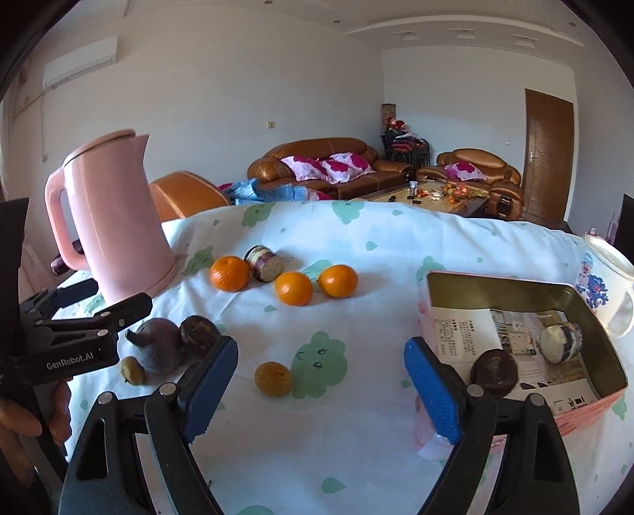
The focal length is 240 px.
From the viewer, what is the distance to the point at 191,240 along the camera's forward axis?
1.158 ft

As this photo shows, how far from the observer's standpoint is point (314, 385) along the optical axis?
167mm

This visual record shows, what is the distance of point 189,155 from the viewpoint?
1933 millimetres

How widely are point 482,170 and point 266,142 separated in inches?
115.16

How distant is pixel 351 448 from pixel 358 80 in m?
4.405

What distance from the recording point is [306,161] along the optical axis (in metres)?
2.282

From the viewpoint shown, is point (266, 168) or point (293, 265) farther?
point (266, 168)

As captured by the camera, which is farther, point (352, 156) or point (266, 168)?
point (352, 156)

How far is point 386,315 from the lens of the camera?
0.227 m

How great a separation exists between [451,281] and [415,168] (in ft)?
12.414

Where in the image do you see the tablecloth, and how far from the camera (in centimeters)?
(357, 246), 29.9 centimeters

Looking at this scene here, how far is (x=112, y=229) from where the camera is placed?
21.6 cm

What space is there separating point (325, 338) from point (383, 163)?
345.2cm

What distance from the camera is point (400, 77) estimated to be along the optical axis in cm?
315.4

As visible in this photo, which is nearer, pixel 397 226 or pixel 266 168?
pixel 397 226

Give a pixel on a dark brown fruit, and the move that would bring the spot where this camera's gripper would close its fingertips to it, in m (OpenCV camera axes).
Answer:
(199, 332), offset (-0.099, 0.012, 0.048)

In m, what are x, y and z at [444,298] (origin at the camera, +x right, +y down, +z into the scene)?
(0.122, 0.025, 0.215)

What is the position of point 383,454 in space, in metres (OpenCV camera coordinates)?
(0.040, 0.113, 0.117)

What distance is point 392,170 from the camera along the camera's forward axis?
9.985ft
